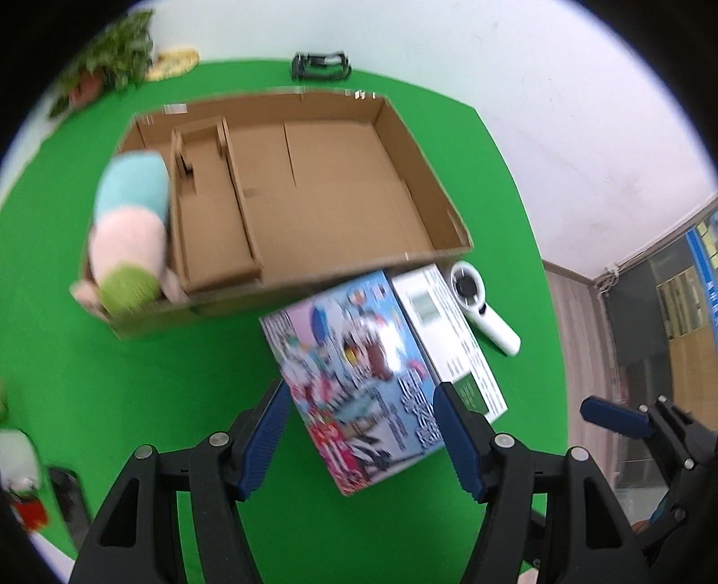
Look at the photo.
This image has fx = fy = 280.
Q1. Say the depth of the spot at column 214, row 262. (Unit: centimeters) Roughly is fine. Digits only.
A1. 25

Q2. Say the depth of the spot at column 357, row 197. (Unit: centimeters) Roughly is fine. Digits only.
A2. 38

Q3. Say the depth of the spot at column 171, row 305. (Unit: centimeters) Roughly is fine. Digits only.
A3. 21

Q4. Say the depth of the spot at column 151, row 246. (Unit: centimeters) Roughly is fine. Digits only.
A4. 20

Q5. Say the depth of the spot at column 463, row 96. (Unit: centimeters) Roughly is fine. Digits only.
A5. 66

Q6. Say the depth of the spot at column 566, row 303. (Unit: centimeters) Roughly is fine. Digits only.
A6. 167

Q7. Determine the distance from the spot at column 151, row 246 to the spot at column 463, row 96. (Unit: centimeters) Roughly is fine. Digits only.
A7. 95

